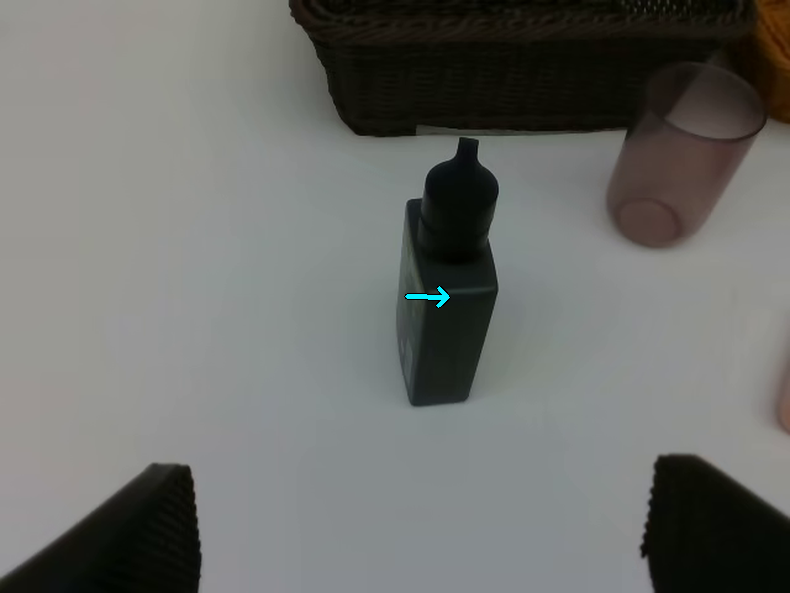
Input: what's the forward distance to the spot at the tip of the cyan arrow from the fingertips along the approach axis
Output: Roughly 0.202 metres
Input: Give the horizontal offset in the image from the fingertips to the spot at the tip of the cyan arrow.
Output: Right by 0.018 metres
